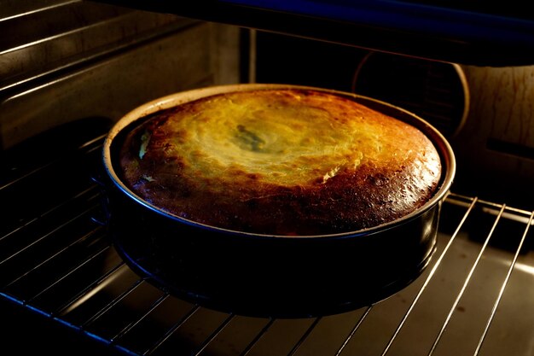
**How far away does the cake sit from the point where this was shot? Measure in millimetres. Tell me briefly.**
Somewhere near 597 mm.

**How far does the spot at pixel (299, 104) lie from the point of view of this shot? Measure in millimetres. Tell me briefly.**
Somewhere near 683 mm.

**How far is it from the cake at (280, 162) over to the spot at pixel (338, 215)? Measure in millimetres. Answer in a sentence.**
It comes to 72 mm.

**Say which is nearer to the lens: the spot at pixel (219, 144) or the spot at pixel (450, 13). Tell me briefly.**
Should be the spot at pixel (450, 13).

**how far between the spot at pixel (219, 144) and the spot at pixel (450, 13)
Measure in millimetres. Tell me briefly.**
228 mm

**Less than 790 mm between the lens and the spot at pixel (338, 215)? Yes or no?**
Yes

